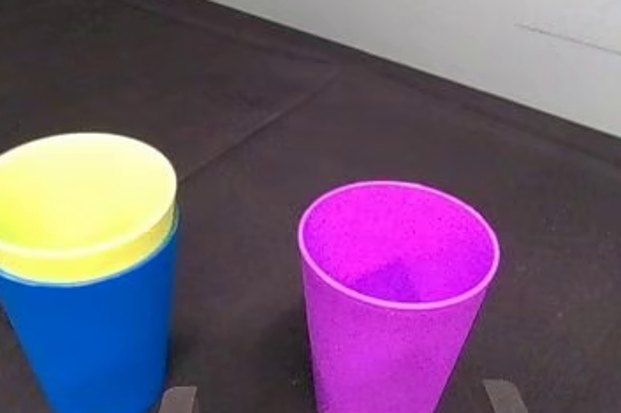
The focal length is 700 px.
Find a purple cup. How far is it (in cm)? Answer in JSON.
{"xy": [400, 259], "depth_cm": 26.0}
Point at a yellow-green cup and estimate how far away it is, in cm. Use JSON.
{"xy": [67, 210], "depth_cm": 24.8}
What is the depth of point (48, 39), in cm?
52.2
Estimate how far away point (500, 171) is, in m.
0.405
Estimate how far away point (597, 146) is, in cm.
43.2
